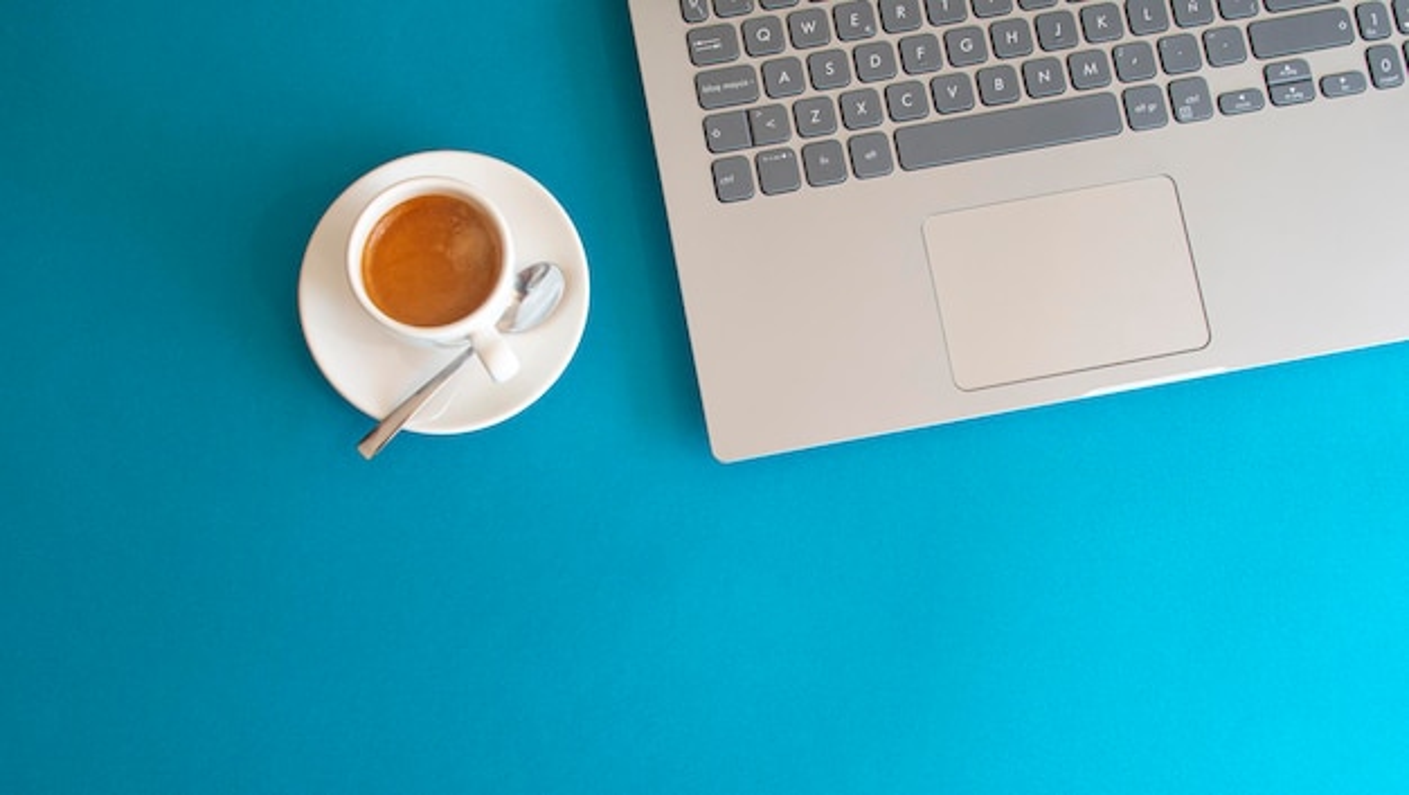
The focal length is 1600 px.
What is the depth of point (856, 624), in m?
0.657
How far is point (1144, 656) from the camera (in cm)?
65.8
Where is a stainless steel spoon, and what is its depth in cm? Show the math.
Position in the image: (514, 320)
Endpoints: (359, 451), (561, 271)
Apparent span = √((561 - 359)² + (451 - 271)²) = 271 px
Physical span ≈ 10.8 cm
Depth = focal length × physical span / apparent span = 1600 × 10.8 / 271 = 63.8 cm
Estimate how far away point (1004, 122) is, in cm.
65.0
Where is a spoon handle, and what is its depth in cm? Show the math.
Position in the image: (410, 406)
Endpoints: (363, 453), (473, 347)
Apparent span = √((473 - 363)² + (453 - 347)²) = 153 px
Physical span ≈ 5.8 cm
Depth = focal length × physical span / apparent span = 1600 × 5.8 / 153 = 60.7 cm
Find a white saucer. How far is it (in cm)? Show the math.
Position in the image: (410, 363)
Endpoints: (313, 356), (581, 248)
Apparent span = √((581 - 313)² + (356 - 248)²) = 289 px
Physical span ≈ 11.6 cm
Depth = focal length × physical span / apparent span = 1600 × 11.6 / 289 = 64.2 cm
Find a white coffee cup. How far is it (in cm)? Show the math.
Position in the image: (435, 266)
Endpoints: (381, 192), (514, 374)
Apparent span = √((514 - 381)² + (374 - 192)²) = 225 px
Physical span ≈ 8.9 cm
Depth = focal length × physical span / apparent span = 1600 × 8.9 / 225 = 63.3 cm
